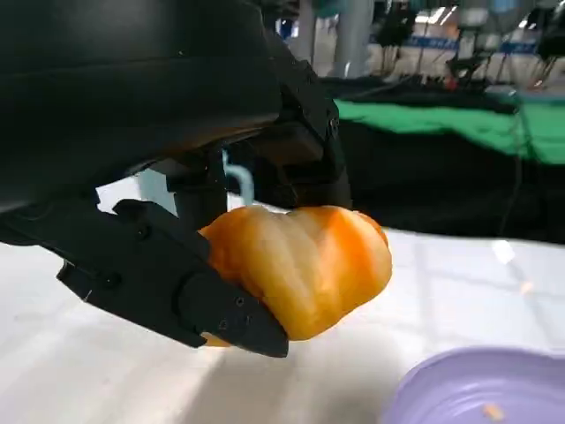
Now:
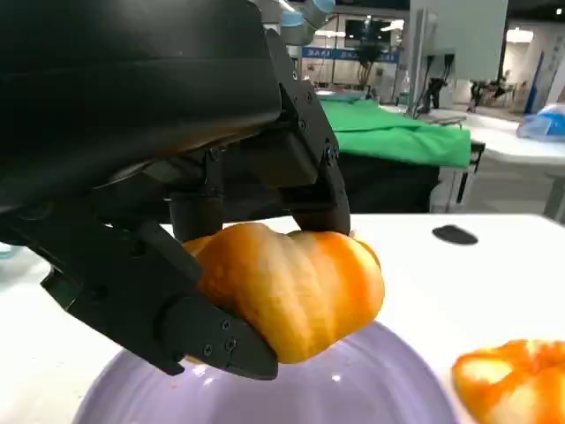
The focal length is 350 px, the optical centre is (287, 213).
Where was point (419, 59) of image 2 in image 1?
out of view
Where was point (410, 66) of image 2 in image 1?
out of view
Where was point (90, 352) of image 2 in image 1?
[329, 376]
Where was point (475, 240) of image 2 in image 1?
out of view
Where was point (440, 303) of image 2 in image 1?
out of view
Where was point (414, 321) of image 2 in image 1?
out of view
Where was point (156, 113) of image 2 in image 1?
on the gripper
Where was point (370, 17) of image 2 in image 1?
out of view
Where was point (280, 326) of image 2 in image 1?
moved
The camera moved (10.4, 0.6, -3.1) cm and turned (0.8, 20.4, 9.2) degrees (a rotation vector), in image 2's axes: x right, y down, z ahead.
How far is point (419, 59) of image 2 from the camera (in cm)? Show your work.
Same point in image 1: out of view, so can't triangulate
Estimated depth ~ 115.1 cm
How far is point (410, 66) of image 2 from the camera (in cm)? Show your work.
Same point in image 1: out of view, so can't triangulate
Estimated depth ~ 117.5 cm
